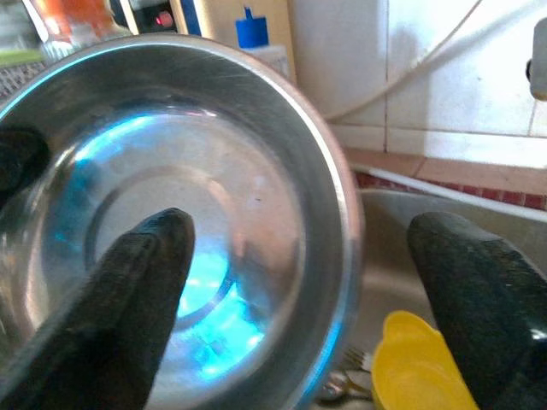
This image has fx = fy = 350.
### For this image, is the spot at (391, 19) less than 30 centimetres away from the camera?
No.

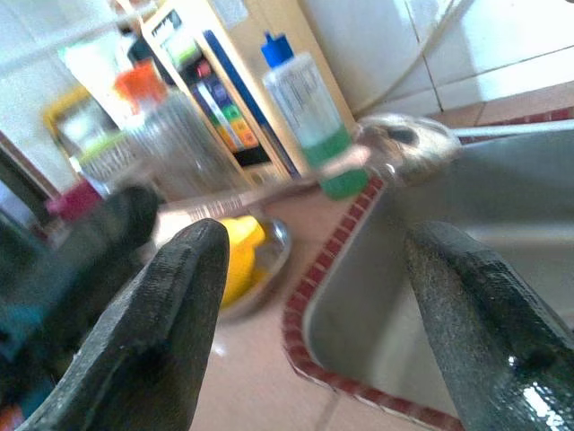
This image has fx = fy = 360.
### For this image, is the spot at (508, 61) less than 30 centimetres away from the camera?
No.

